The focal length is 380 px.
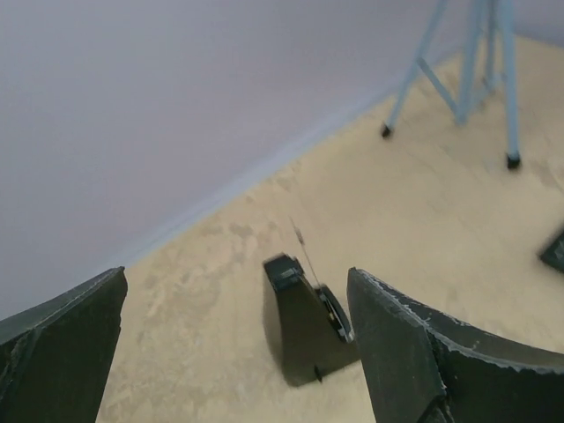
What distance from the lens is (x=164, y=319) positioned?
58.0cm

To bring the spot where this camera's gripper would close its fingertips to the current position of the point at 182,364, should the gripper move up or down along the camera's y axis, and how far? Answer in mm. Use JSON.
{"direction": "down", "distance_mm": 193}

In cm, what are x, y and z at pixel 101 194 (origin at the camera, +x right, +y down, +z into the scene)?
(-29.5, -2.8, 59.7)

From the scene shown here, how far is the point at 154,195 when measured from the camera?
2.143 feet

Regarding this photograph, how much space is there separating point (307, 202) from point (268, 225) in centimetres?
8.0

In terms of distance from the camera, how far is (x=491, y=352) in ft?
0.240

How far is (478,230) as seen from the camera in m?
0.563

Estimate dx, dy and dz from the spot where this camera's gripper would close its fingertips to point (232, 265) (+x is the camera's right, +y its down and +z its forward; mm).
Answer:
(-64, 63, 469)

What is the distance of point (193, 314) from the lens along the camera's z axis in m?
0.575

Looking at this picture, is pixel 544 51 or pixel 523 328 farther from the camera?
pixel 544 51

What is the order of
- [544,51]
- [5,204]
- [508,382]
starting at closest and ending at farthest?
[508,382] < [5,204] < [544,51]

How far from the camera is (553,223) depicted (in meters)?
0.544

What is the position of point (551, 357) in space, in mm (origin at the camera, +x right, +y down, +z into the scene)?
(49, 26, 71)

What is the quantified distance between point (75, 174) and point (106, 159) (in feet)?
0.167

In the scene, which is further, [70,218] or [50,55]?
[70,218]

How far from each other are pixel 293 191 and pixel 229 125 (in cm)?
16.2

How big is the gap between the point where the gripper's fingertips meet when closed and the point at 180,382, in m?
0.439

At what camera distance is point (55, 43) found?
0.455m

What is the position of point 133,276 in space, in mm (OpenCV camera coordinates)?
(-262, 114, 648)

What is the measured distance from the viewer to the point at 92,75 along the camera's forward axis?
1.633 feet

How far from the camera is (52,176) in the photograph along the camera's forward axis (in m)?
0.540

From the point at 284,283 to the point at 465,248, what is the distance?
0.327 m

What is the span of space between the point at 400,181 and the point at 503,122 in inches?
8.51

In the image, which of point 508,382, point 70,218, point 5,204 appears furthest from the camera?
point 70,218

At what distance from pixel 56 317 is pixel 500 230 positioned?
23.26 inches

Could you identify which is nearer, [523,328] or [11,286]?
[523,328]

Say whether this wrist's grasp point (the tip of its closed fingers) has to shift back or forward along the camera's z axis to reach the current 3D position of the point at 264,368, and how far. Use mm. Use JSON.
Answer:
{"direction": "forward", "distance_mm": 354}
